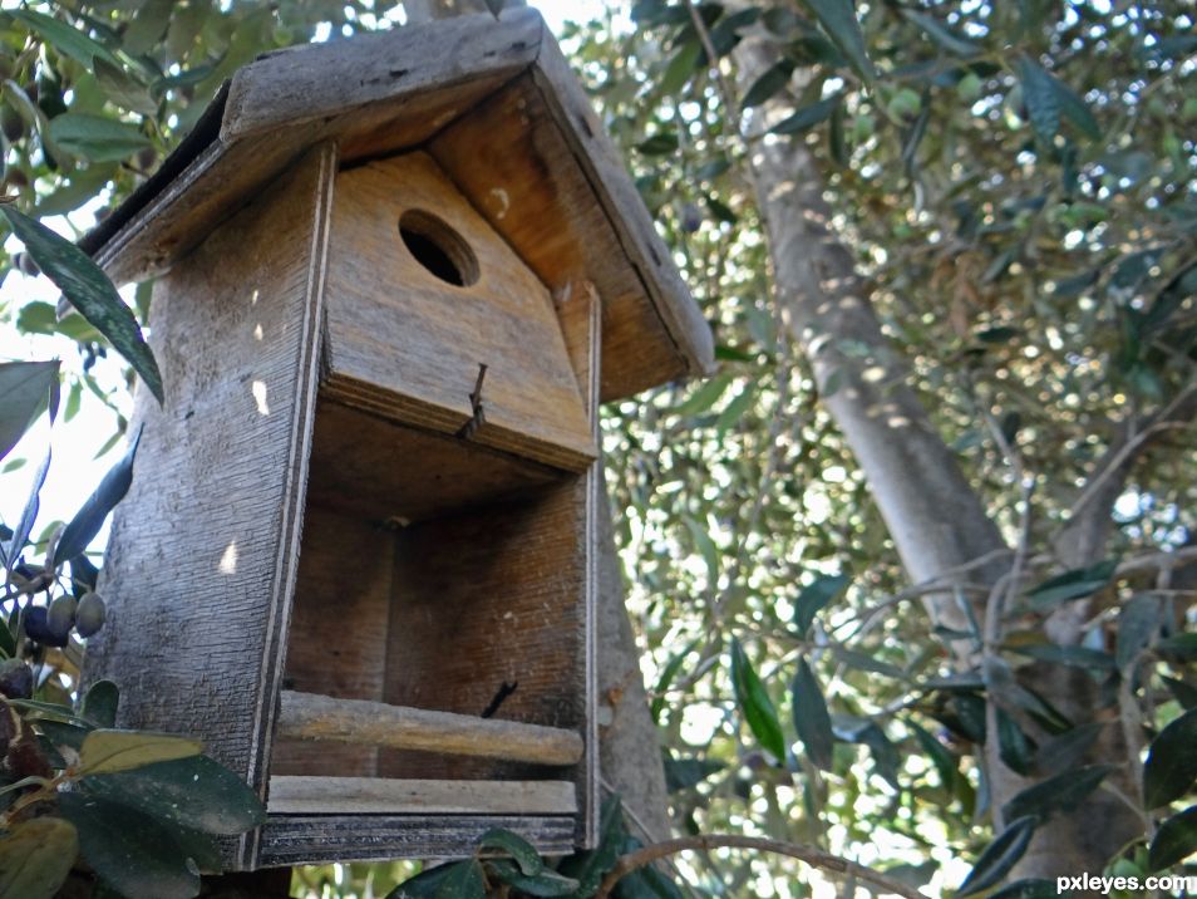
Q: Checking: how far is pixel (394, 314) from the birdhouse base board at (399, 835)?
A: About 174mm
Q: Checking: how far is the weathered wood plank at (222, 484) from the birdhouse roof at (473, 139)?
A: About 180mm
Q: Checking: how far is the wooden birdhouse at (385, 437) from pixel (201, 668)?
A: About 116mm
